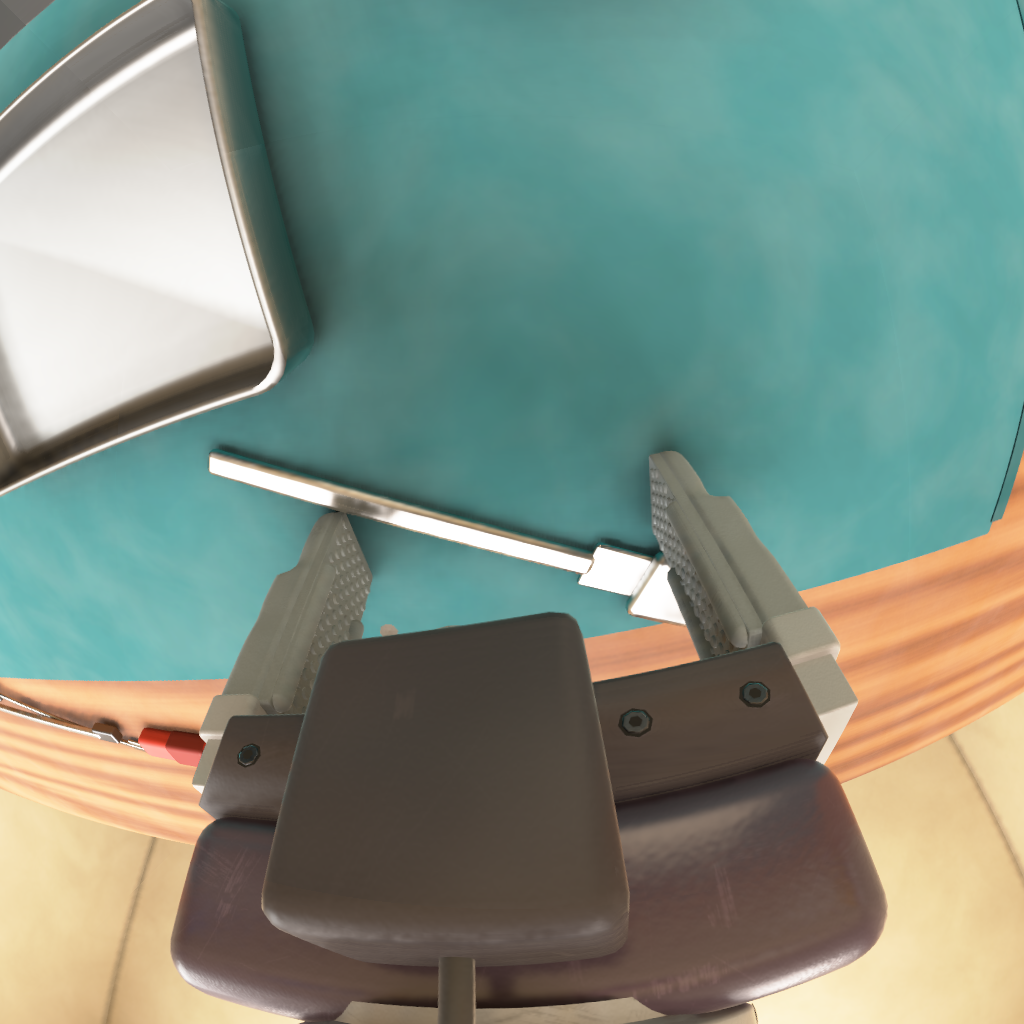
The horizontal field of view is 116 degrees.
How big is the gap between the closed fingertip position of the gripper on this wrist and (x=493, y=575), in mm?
23

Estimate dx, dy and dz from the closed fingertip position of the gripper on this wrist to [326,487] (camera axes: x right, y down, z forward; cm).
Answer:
(-5.2, -1.0, -1.4)

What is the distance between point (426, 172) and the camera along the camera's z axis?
0.338 ft

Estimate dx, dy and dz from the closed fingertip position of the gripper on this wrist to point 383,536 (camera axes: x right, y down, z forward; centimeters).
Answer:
(-3.8, 0.6, 0.2)

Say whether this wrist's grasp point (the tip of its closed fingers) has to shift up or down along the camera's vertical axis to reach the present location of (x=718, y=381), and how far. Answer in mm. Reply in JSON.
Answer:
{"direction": "up", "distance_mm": 40}

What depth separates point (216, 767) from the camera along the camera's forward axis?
0.066 m

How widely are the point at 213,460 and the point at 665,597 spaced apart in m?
0.154

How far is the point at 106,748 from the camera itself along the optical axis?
0.263m

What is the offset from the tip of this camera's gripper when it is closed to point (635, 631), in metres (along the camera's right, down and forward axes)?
(0.053, 0.046, 0.039)

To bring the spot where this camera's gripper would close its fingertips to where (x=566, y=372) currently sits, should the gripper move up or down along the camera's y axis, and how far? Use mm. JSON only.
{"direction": "up", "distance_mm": 40}

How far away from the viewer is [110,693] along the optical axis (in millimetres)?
222

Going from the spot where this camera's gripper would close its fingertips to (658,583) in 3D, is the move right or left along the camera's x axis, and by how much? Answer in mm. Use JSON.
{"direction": "right", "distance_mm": 52}

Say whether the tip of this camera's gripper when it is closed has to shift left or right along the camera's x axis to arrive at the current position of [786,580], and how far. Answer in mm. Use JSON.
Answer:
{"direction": "right", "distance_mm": 59}

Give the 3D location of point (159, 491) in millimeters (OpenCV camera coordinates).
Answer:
(-123, -7, 147)

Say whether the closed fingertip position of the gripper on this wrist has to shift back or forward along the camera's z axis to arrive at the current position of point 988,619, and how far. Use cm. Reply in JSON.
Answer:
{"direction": "forward", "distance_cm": 6.6}

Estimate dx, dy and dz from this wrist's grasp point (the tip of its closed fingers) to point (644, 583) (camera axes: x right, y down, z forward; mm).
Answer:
(48, 22, 7)

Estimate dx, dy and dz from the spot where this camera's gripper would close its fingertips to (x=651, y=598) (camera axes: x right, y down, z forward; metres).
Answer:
(0.051, 0.027, 0.008)

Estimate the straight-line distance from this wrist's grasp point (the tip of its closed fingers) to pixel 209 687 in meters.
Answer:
0.181
